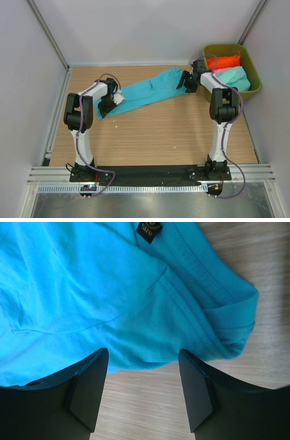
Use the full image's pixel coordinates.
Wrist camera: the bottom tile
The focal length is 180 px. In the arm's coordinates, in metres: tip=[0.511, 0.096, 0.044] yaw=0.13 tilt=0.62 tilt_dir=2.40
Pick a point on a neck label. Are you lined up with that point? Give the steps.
Neck label: at (149, 230)
Spot straight below the gripper: (147, 347)
Error right in the picture ≈ 0.001 m
Error up in the picture ≈ 0.091 m
Picture right, in the arm's axes = (cos(yaw), sin(yaw)) = (cos(0.13), sin(0.13)) = (0.992, 0.130)
Picture up, in the arm's axes = (-sin(yaw), cos(yaw)) = (-0.130, 0.992)
Move = error right × picture right + error up × picture up = 0.001 × (0.992, 0.130) + 0.091 × (-0.130, 0.992) = (-0.011, 0.090) m
Target = tip + move = (0.511, 0.096) + (-0.011, 0.090) = (0.500, 0.186) m
Distance to move = √((-0.011)² + 0.090²) = 0.091 m
Lined up (within 0.02 m)? 0.091 ≥ 0.02, so no
